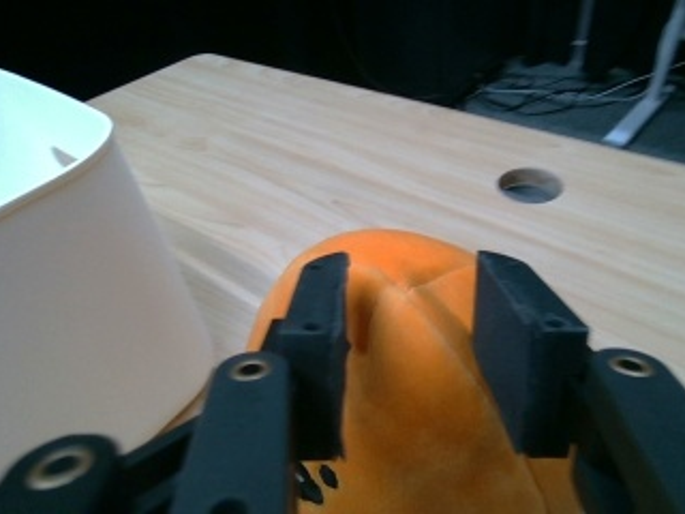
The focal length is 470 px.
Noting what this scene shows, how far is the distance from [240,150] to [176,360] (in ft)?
0.897

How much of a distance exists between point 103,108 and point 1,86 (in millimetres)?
364

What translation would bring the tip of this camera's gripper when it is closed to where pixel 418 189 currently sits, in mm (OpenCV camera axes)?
(47, -62, 266)

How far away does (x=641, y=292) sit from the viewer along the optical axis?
10.67 inches

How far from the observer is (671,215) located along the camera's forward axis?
316mm

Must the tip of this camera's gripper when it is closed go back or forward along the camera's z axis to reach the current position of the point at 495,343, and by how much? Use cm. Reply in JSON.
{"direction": "back", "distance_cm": 2.9}

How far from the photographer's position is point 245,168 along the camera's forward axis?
438mm

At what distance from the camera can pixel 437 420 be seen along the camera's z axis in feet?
0.301

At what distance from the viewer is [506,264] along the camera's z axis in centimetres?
8.9

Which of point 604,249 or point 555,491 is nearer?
point 555,491

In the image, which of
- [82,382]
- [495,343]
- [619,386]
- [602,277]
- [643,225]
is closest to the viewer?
[619,386]

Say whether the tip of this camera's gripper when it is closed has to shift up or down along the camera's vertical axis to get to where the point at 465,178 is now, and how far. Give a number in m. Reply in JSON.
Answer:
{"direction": "up", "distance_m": 0.071}

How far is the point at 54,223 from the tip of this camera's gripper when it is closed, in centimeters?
12.4

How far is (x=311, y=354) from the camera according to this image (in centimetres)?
7.1

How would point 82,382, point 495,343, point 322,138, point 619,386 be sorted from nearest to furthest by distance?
point 619,386 < point 495,343 < point 82,382 < point 322,138

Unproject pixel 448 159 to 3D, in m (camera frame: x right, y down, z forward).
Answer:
(0.093, -0.085, 0.403)

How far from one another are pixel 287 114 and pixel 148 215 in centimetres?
33.2

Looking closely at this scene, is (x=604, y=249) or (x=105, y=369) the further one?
(x=604, y=249)

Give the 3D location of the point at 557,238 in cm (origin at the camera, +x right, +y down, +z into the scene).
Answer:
(15.0, -1.3, 31.4)

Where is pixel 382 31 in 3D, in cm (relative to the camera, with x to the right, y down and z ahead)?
(13.4, -75.3, 154.0)

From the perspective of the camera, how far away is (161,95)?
0.595 m

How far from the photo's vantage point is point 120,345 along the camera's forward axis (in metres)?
0.208

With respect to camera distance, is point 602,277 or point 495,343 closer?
point 495,343

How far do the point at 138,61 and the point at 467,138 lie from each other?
1256mm

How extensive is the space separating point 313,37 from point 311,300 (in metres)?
1.735

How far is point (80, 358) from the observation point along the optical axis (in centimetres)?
19.4

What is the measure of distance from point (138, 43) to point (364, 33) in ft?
2.316
